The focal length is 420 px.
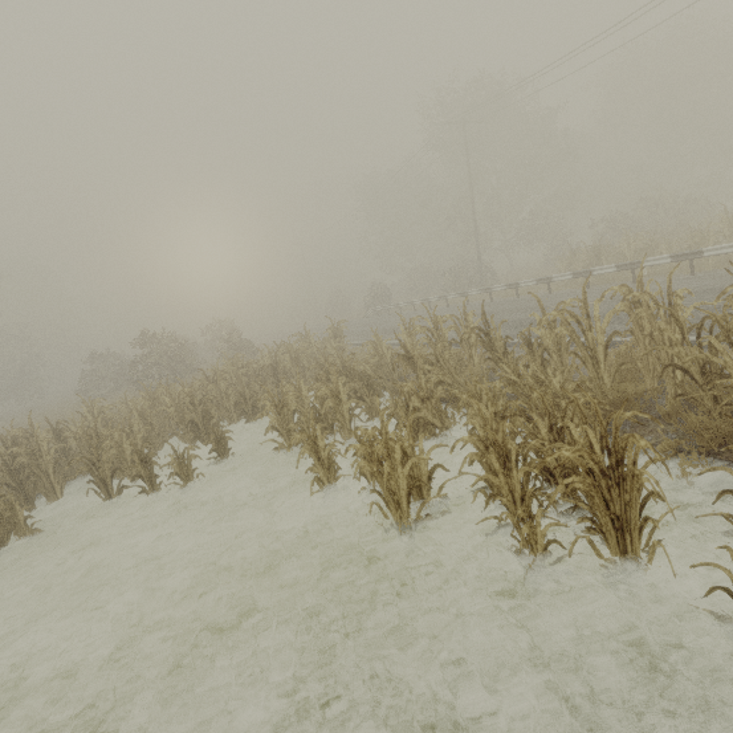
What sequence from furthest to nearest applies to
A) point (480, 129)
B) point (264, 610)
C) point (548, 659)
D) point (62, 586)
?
point (480, 129)
point (62, 586)
point (264, 610)
point (548, 659)

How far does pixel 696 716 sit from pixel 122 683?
5.52 m

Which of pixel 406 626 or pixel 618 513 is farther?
pixel 406 626

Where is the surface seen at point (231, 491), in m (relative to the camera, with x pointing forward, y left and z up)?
(9.30, 2.98, -2.77)

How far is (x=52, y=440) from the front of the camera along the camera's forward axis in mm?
11545

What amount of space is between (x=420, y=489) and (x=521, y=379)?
2366mm

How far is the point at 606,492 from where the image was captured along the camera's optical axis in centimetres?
380

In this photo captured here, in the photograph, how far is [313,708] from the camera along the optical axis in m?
3.75

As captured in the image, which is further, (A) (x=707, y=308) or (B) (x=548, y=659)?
(A) (x=707, y=308)

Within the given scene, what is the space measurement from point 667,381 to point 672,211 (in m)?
29.2

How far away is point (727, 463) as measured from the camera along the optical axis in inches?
182

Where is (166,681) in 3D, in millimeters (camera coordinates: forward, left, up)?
(4535, 2186, -3456)

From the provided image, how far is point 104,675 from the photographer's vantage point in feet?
16.1

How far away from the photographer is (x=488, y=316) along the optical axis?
672 inches

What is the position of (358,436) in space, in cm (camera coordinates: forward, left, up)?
(656, 12, -111)

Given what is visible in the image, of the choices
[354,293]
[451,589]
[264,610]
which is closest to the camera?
[451,589]

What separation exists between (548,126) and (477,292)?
2460 centimetres

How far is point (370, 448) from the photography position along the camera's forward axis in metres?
5.19

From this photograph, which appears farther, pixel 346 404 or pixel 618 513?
pixel 346 404

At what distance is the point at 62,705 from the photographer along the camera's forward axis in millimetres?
4614

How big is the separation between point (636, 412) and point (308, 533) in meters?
4.99

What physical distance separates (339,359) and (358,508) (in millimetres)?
5707
